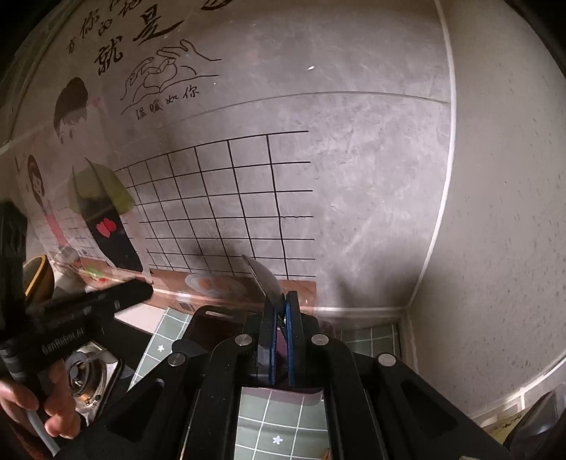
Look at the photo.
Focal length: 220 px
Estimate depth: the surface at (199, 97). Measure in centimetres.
17.1
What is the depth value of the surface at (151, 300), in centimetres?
41.5
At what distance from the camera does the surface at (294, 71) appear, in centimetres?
14.7
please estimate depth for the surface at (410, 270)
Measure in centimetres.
25.0
